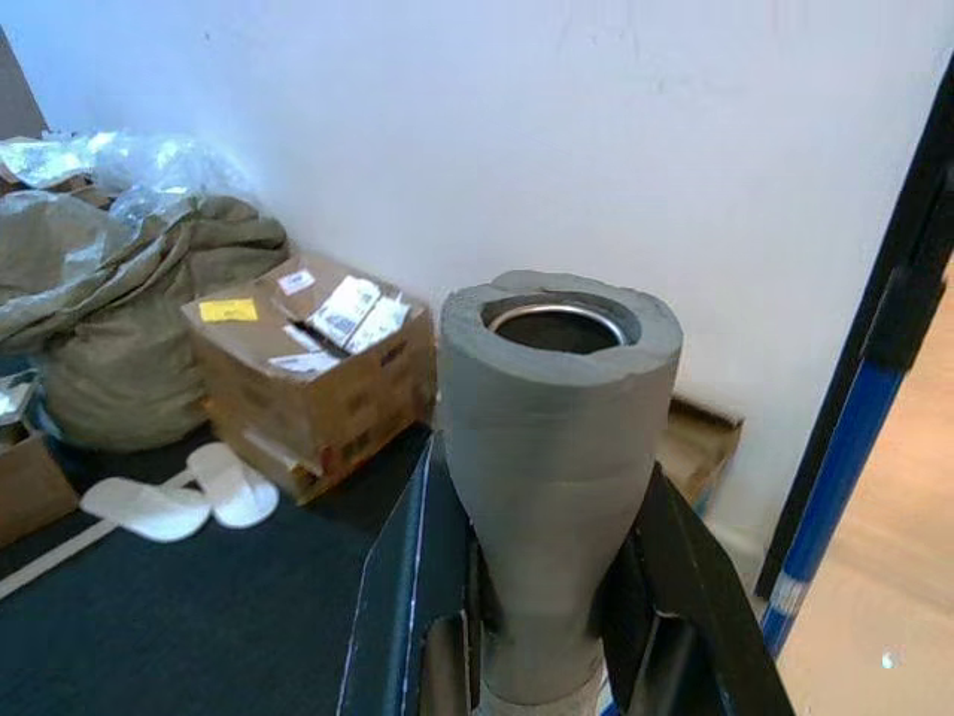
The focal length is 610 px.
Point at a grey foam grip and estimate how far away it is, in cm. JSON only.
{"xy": [555, 431], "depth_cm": 5.9}
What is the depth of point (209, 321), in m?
1.035
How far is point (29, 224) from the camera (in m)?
1.048
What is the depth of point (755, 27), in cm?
58.3
